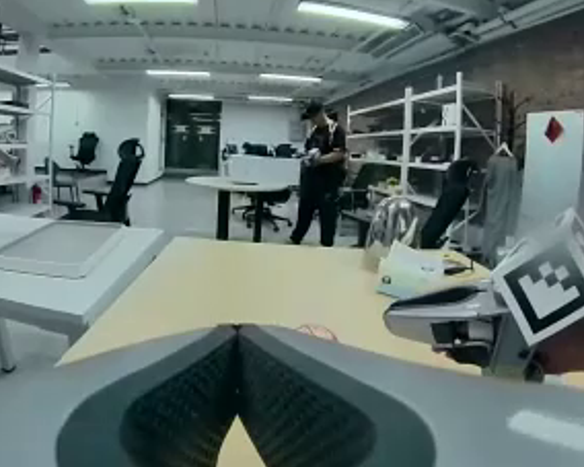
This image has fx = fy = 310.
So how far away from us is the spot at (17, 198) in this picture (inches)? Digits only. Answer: 122.8
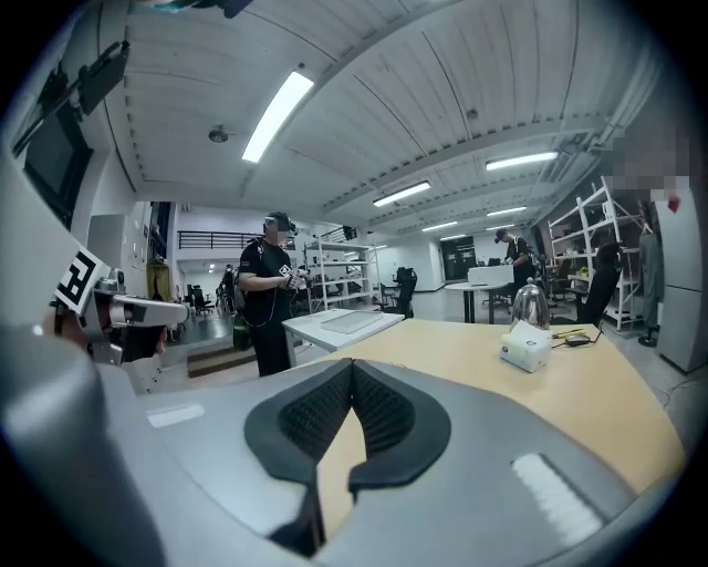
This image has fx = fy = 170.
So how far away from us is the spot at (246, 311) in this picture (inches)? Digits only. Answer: 44.8
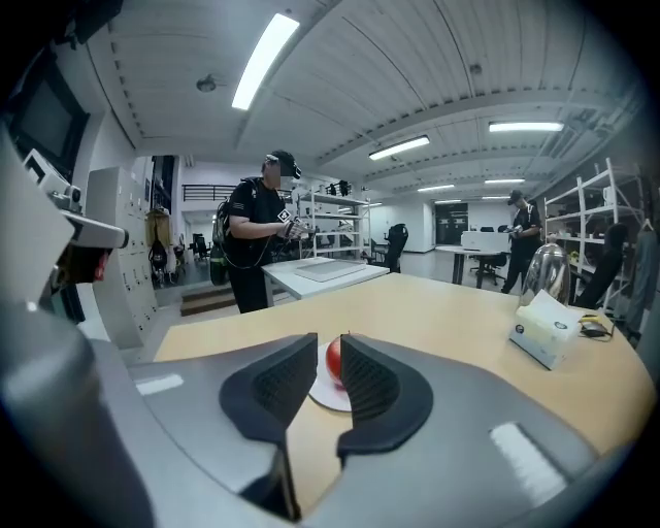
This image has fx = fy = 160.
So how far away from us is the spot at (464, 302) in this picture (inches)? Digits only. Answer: 16.0
